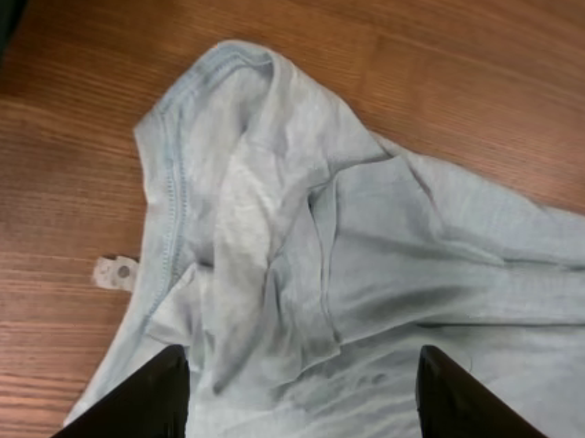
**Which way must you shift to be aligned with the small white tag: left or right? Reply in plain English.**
Left, that's it.

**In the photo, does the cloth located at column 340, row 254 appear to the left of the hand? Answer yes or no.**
No.

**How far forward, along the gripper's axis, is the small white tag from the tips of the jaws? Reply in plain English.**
Approx. 12.5 cm.

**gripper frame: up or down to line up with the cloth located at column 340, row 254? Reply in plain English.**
Shift down.

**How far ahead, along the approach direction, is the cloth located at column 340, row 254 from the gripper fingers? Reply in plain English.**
16.4 cm ahead.

